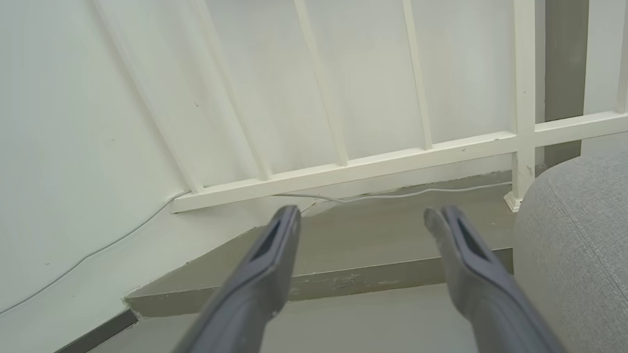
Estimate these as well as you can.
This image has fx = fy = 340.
Question: Which of the surface at 380,241 and the surface at 555,208 is at the greater distance from the camera?
Answer: the surface at 380,241

Question: Which of the surface at 585,342 and the surface at 568,111 is at the greater distance from the camera?
Answer: the surface at 568,111

Question: Which of the surface at 208,285 and the surface at 356,314 is at the greater distance from the camera?
Answer: the surface at 208,285

